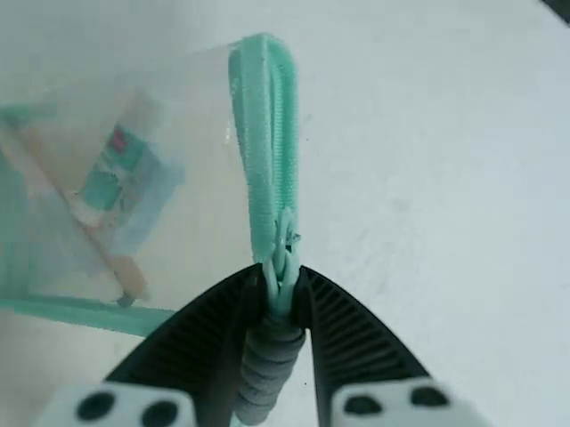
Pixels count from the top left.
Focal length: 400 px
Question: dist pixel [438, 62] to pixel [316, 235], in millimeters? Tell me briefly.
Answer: ~178 mm

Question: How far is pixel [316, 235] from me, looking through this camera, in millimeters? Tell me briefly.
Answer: Maybe 317 mm.

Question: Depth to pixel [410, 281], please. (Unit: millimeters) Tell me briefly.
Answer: Around 341 mm.

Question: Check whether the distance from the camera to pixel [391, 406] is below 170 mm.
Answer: yes

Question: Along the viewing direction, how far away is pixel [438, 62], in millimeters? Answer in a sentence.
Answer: Its depth is about 337 mm.

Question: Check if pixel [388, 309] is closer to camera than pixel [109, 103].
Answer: no

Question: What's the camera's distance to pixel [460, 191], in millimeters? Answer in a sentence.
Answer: I'd estimate 349 mm.

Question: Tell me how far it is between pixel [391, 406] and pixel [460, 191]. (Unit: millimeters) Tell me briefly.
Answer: roughly 307 mm

